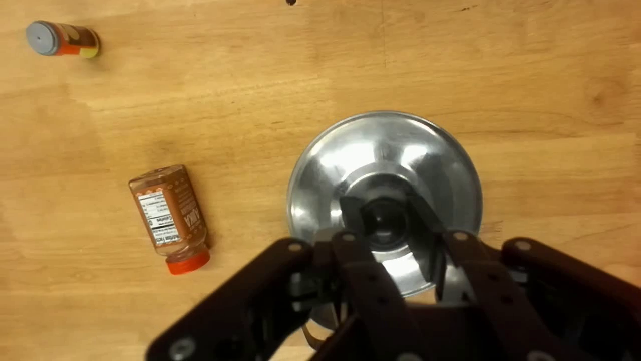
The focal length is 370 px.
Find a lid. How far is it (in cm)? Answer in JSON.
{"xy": [41, 33], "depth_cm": 30.8}
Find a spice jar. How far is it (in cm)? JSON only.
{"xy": [161, 188], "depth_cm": 35.3}
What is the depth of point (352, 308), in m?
0.09
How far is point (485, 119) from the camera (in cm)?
33.9
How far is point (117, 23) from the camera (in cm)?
35.4
